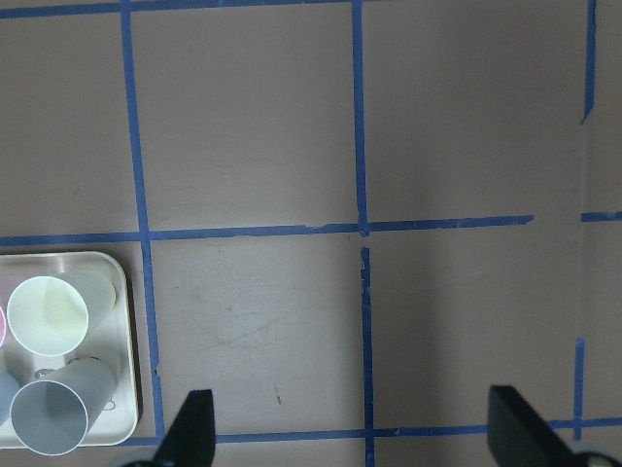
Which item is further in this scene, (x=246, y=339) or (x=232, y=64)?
(x=246, y=339)

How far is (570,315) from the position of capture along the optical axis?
0.50 meters

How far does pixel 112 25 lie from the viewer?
1.525 ft

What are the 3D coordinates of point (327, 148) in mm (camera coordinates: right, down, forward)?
(13, -90, 481)

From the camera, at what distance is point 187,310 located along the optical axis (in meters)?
0.50

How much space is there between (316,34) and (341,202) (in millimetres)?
177

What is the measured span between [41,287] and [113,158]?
0.15m

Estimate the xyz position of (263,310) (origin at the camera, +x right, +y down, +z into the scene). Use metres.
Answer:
(-0.057, 0.087, 0.502)

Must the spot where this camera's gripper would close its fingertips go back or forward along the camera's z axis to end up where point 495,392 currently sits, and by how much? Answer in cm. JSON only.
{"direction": "back", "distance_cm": 1.9}

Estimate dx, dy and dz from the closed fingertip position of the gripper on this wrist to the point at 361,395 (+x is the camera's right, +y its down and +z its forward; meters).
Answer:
(0.041, 0.128, 0.354)

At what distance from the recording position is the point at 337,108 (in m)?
0.48

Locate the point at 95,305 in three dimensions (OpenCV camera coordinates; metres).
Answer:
(-0.217, 0.072, 0.445)

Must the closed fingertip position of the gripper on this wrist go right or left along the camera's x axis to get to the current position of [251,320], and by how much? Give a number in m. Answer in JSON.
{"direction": "left", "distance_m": 0.083}

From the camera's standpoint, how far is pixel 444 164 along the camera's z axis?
0.48 metres

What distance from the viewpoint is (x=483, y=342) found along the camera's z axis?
0.51 m

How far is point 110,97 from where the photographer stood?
0.47m

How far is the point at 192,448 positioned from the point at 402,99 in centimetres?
42.5

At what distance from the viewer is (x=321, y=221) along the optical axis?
49.0 centimetres

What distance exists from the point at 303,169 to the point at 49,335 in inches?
12.36

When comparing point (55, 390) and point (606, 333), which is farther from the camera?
point (606, 333)

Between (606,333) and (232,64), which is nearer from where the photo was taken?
(232,64)

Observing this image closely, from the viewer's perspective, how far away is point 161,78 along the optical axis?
18.56 inches

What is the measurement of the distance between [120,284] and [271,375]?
0.639 feet

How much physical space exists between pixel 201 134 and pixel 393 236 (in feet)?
0.77

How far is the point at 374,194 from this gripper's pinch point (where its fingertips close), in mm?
345
